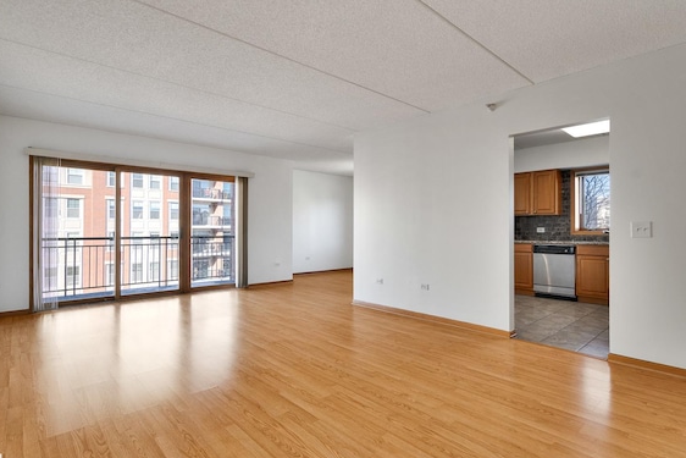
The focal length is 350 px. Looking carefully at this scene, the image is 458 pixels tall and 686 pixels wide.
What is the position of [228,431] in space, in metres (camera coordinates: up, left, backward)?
(-1.14, 0.64, -2.00)

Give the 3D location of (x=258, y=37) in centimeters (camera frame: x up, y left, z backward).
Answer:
(146, 64, -271)

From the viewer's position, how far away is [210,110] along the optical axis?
443 centimetres

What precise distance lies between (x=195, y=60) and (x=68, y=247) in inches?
174

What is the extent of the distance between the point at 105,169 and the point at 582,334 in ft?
22.6

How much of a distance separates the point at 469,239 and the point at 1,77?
5.05 meters

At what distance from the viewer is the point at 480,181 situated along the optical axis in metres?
3.97

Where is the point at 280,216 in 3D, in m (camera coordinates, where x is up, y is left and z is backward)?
(0.27, 1.35, -7.66)

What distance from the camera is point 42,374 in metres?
2.84

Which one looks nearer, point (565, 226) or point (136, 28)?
point (136, 28)

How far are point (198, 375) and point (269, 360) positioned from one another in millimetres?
573

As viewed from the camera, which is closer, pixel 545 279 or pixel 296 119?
pixel 296 119

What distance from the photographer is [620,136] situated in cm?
299

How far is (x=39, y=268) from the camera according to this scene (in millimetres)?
4942

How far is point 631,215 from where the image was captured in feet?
9.61

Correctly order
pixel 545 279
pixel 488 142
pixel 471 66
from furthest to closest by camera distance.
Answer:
pixel 545 279 > pixel 488 142 > pixel 471 66

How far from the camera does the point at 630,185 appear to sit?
2.94m

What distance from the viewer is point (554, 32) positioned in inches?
101

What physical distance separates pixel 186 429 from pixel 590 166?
650cm

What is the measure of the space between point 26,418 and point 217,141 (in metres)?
4.74

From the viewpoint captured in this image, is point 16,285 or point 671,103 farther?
point 16,285

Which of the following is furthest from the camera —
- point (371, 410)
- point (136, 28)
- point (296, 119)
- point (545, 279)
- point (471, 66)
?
point (545, 279)

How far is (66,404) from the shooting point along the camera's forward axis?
2.34 metres
